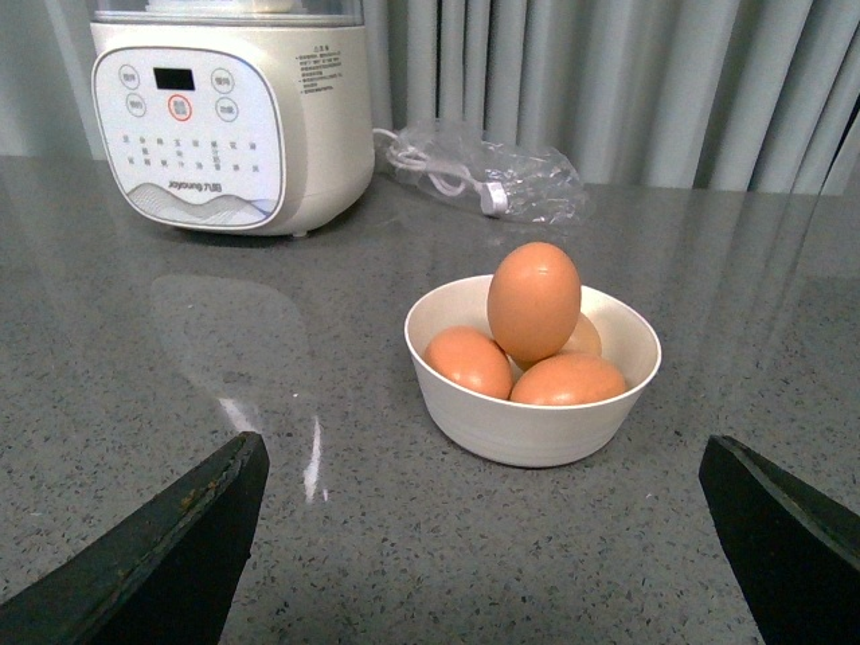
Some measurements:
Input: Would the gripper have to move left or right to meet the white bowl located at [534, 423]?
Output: right
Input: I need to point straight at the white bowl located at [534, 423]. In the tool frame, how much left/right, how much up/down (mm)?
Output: right by 32 millimeters, then down by 67 millimeters
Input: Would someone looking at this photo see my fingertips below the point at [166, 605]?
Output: no
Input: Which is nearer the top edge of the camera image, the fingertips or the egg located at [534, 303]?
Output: the egg located at [534, 303]
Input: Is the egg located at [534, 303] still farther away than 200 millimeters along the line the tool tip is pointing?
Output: no
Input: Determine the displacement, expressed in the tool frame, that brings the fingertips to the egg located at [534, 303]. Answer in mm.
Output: right by 36 millimeters, then down by 37 millimeters, then forward by 131 millimeters
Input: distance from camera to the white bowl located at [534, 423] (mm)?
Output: 210 millimeters
